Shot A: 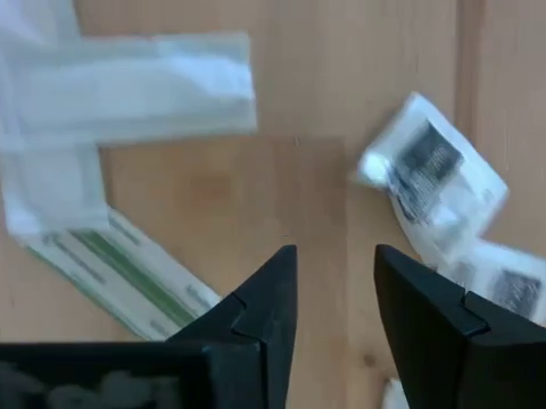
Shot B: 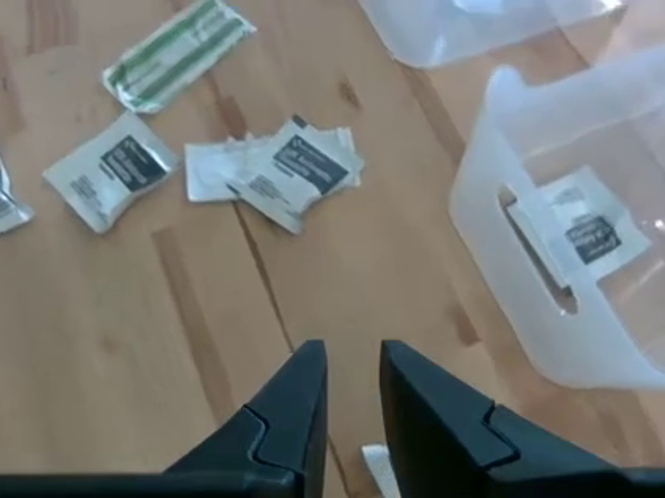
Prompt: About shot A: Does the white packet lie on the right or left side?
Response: right

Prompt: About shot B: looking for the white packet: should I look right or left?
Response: left

